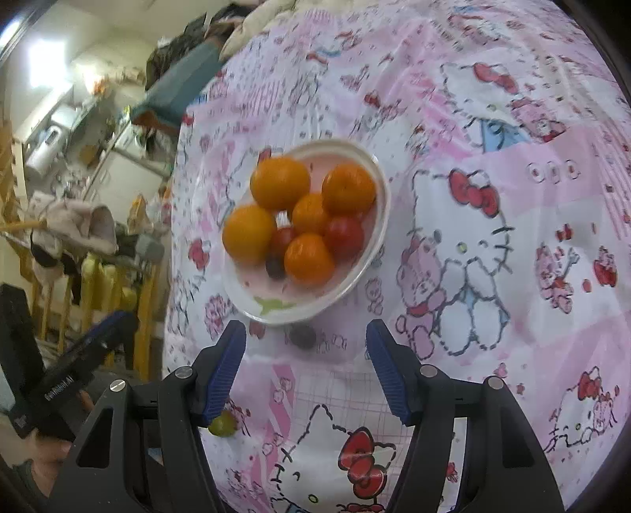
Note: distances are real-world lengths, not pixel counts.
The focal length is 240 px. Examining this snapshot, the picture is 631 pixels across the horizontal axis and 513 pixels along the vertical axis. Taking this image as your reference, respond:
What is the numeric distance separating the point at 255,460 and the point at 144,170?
9.308 feet

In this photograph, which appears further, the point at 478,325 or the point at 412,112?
the point at 412,112

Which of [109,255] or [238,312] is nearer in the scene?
[238,312]

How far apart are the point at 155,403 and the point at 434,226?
0.607 ft

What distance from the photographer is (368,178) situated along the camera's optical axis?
179 millimetres

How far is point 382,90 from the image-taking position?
0.23 metres

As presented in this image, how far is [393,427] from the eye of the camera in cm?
12.8

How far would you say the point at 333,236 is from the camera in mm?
182

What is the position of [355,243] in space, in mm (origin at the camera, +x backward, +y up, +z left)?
(-177, 14, -37)

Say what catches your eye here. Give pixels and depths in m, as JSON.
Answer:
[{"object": "green grape", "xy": [223, 424], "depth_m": 0.192}, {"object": "white plate", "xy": [252, 286], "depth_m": 0.247}]

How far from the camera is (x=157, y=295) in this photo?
1329 mm

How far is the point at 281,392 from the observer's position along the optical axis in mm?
196

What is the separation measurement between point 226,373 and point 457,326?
0.14 m

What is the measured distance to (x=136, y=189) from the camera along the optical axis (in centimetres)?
200.4

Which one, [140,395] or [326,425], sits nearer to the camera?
[140,395]

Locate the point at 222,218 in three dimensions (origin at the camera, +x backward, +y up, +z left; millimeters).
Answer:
(-312, 60, 113)

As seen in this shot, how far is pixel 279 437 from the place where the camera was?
0.581ft

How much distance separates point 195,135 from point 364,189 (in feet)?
1.38
